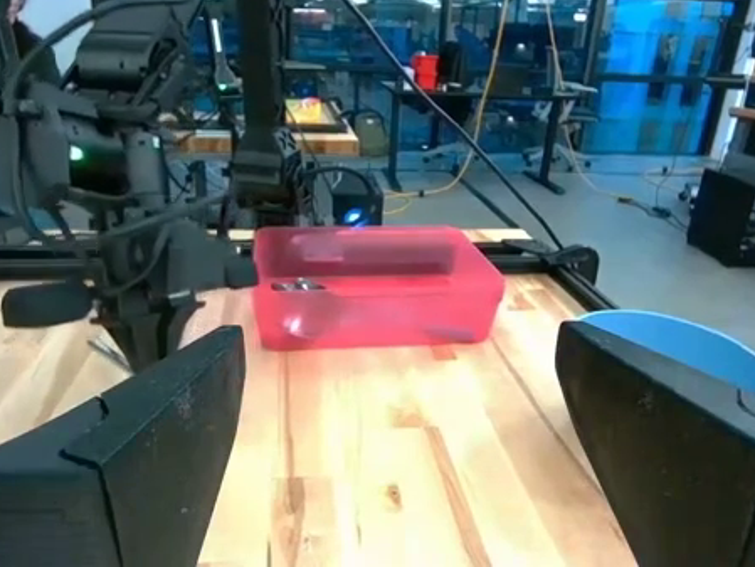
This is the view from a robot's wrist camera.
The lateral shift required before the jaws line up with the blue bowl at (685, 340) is 0.263 m to the right.
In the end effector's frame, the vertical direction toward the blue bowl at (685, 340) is down.
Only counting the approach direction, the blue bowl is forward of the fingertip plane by 0.313 m.
